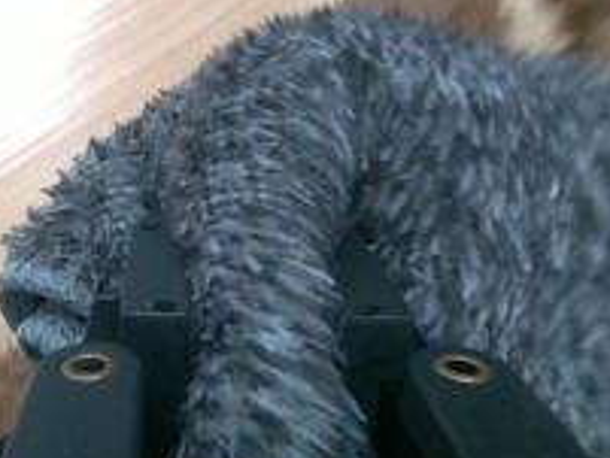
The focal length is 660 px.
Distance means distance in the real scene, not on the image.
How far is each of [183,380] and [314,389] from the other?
0.056 feet

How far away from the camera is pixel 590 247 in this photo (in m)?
0.131

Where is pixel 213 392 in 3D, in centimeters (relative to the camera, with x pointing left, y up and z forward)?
(1.1, -2.0, 7.8)

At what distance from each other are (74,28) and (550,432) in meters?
0.300

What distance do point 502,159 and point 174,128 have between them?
6.0cm

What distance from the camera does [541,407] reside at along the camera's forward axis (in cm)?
7.2

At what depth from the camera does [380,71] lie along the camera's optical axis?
123 mm

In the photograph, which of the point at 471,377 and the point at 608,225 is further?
the point at 608,225

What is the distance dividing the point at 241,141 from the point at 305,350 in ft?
0.115

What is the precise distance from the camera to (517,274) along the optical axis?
12.5 centimetres

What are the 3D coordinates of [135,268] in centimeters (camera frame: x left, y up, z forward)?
(2.4, -0.5, 9.0)

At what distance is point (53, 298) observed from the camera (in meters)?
0.118

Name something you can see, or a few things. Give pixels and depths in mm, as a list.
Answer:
- grey fuzzy cloth [402, 219]: 120 mm

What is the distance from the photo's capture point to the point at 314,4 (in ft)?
1.078

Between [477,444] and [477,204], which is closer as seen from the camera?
[477,444]

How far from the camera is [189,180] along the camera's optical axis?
0.323 feet

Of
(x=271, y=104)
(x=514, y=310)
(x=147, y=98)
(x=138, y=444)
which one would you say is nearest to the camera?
(x=138, y=444)

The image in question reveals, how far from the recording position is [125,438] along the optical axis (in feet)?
0.203
